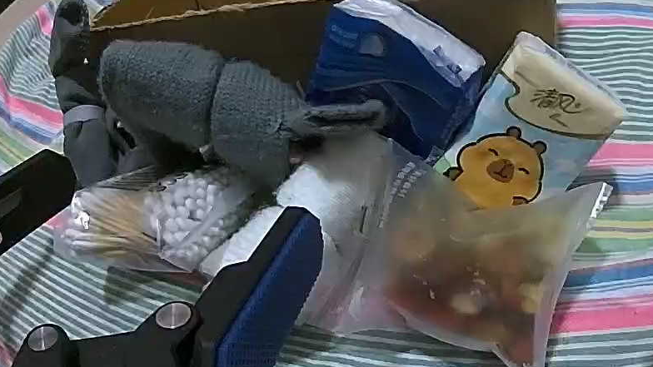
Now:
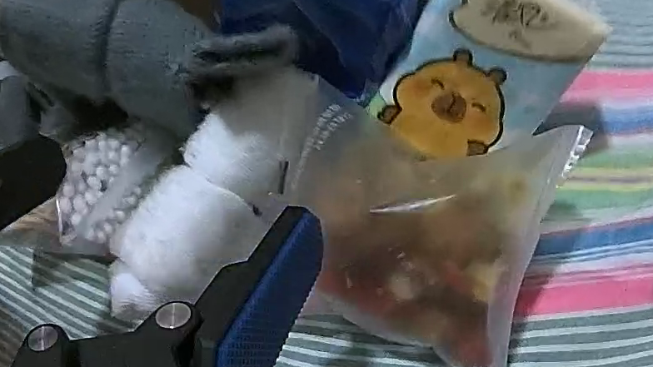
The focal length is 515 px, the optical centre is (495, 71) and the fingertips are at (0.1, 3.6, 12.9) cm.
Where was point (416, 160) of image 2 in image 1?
[472, 209]
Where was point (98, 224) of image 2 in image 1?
[188, 247]
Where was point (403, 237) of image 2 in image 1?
[471, 263]
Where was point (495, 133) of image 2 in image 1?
[535, 191]
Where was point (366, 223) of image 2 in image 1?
[435, 254]
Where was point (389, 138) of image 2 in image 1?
[454, 192]
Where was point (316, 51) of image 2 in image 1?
[394, 121]
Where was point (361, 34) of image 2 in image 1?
[433, 111]
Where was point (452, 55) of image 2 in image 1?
[506, 131]
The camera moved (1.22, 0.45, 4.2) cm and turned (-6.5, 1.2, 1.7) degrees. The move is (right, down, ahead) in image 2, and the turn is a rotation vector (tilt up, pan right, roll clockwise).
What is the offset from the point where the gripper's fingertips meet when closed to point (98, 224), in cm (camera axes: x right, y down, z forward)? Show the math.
Same point in image 1: (188, 247)
Lens distortion: too large to triangulate
Depth by eye ≈ 12.4 cm
Right of the camera ≈ -12.8 cm
Down from the camera ≈ 4.9 cm
From the fingertips = (right, down, depth) - fingertips = (-12.8, 4.9, 12.4) - (0.1, 3.6, 12.9) = (-12.9, 1.3, -0.5) cm
Between the fingers? no
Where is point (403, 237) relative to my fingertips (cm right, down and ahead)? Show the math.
Same point in image 1: (471, 263)
Lens distortion: small
Corrected for the turn = (471, 263) rotated by (6.5, -1.2, -1.7) degrees = (466, 200)
Shift in x = 466 - 403 = 63 px
Pixels from centre = 466 - 495 = -29 px
Depth = (focal length · move right - pixels from centre · move ahead) / shift = (515 · 1.22 - (-29) · 4.2) / 63 = (628.3 - (-121.8)) / 63 = 750.1 / 63 = 11.9 cm
Right of the camera ≈ -2.2 cm
Down from the camera ≈ 4.0 cm
From the fingertips = (right, down, depth) - fingertips = (-2.2, 4.0, 11.9) - (0.1, 3.6, 12.9) = (-2.3, 0.4, -1.0) cm
Between the fingers? maybe
